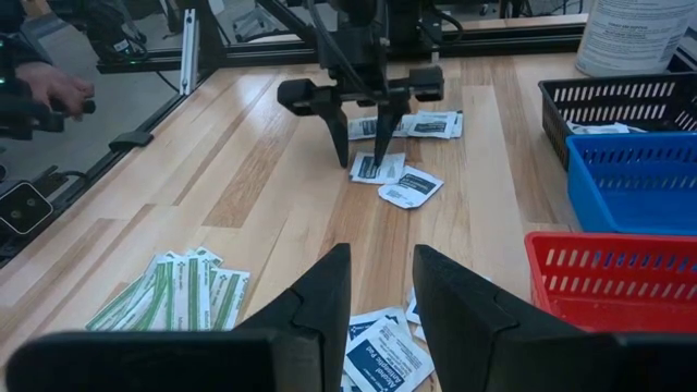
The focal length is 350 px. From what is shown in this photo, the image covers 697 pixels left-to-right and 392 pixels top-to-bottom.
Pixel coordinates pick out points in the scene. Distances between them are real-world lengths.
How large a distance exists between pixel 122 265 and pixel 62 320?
0.200 feet

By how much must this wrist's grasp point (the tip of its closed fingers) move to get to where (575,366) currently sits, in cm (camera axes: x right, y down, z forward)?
(1.6, 0.1, -6.9)

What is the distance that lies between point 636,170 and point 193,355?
1.245ft

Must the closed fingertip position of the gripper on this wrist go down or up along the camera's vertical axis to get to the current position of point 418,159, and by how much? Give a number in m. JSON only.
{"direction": "up", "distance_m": 0.060}

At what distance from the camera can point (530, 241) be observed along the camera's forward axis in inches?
8.79

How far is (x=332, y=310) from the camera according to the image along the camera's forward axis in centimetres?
6.8

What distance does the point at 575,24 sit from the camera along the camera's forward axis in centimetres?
57.3

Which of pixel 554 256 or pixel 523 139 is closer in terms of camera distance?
pixel 554 256

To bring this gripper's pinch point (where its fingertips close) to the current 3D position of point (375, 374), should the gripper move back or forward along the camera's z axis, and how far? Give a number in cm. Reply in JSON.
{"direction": "forward", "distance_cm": 11.8}

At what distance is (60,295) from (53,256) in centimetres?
6.3

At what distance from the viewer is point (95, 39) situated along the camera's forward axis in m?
0.702

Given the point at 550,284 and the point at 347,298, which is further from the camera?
the point at 550,284

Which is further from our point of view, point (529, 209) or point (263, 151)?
point (263, 151)

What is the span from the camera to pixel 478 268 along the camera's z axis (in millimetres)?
282

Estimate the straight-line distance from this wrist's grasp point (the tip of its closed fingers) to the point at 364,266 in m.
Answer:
0.194

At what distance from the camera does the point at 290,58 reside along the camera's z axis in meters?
0.650

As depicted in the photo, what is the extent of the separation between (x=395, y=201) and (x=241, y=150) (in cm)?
22.6

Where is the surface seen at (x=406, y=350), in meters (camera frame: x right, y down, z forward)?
(0.039, 0.104, 0.239)

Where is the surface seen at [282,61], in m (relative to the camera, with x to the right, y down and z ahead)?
(-0.123, -0.250, 0.655)

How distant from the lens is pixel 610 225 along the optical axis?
22.5 centimetres

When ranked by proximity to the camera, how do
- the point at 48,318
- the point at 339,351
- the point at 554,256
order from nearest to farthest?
the point at 339,351, the point at 554,256, the point at 48,318

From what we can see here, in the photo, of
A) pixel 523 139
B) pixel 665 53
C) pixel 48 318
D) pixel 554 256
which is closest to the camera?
pixel 554 256

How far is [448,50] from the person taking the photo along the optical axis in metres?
0.585

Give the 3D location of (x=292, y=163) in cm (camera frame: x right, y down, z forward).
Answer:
(-6.7, -3.8, 42.1)

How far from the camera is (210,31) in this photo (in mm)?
641

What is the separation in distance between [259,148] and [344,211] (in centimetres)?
17.1

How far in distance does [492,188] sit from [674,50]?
0.340m
